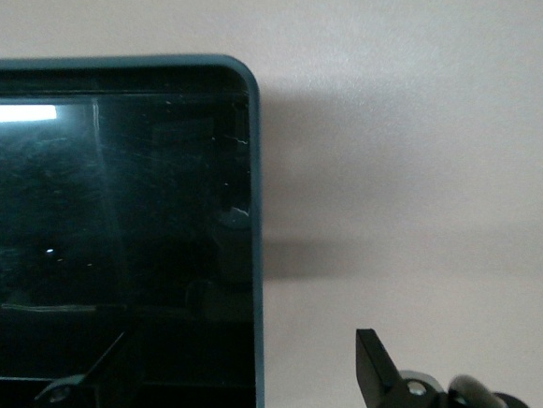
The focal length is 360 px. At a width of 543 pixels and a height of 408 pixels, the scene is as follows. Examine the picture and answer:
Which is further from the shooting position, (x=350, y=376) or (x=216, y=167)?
(x=350, y=376)

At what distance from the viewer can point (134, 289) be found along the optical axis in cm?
26.8

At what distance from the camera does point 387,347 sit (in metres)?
0.27

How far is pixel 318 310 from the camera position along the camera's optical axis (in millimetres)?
263

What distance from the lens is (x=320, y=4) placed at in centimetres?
20.8

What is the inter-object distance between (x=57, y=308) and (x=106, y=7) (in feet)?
0.71

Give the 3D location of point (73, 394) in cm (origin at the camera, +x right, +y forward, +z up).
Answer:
(-5.7, 10.4, -5.5)

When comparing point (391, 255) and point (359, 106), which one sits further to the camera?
point (391, 255)

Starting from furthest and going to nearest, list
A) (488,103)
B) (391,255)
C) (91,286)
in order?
(91,286)
(391,255)
(488,103)

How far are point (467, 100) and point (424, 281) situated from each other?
12.2 centimetres

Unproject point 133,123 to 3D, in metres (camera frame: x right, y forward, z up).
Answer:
(-0.090, 0.234, 0.052)

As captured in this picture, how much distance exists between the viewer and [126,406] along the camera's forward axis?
13.2 cm

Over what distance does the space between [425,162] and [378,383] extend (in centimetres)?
15.5

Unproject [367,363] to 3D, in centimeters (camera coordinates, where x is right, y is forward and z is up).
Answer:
(3.4, 12.7, -5.6)

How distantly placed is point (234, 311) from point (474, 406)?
0.19 metres

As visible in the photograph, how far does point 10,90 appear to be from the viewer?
0.23 m

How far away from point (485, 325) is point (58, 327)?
322 mm

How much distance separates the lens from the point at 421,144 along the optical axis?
22.6 cm

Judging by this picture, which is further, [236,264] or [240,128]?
[236,264]

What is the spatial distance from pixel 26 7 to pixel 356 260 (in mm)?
263

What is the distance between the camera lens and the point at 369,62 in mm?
215

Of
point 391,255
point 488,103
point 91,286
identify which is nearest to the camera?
point 488,103

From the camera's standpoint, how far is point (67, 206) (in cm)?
25.3
